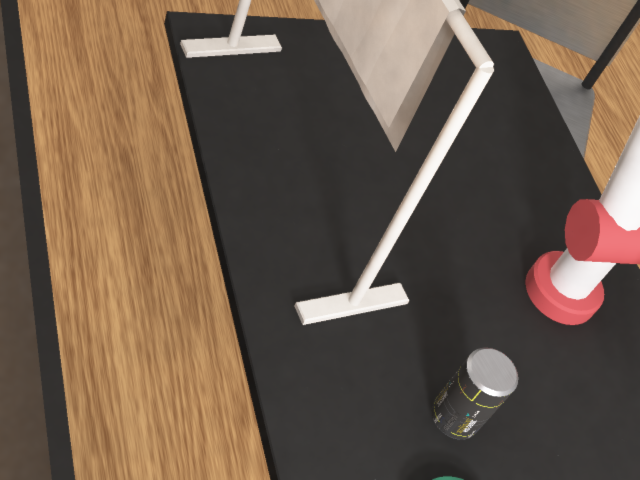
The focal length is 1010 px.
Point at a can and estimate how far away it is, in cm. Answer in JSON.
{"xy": [474, 393], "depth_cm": 118.7}
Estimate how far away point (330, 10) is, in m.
1.253
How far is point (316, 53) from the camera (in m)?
1.637
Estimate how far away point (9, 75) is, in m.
1.156
